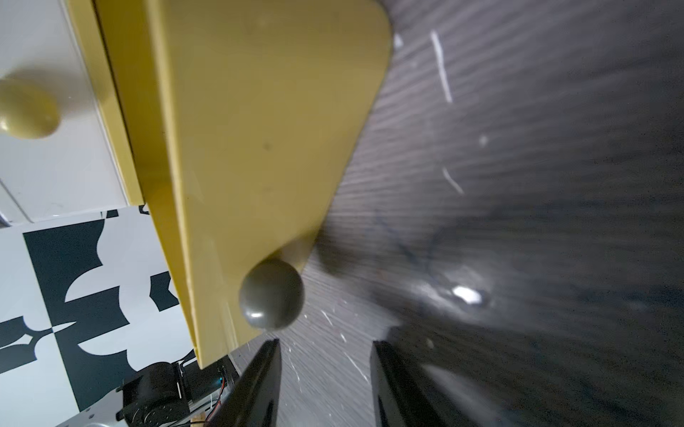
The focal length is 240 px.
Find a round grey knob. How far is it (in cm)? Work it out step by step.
Pixel: (271, 291)
Edge pixels: (239, 294), (304, 294)
Apparent size = 304 - 239 = 65 px
Actual size ≈ 2.6 cm
Depth = focal length · actual size / apparent size = 240 · 2.6 / 65 = 9.6 cm
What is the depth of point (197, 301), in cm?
9.7
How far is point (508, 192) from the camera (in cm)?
5.3
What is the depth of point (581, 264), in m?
0.046
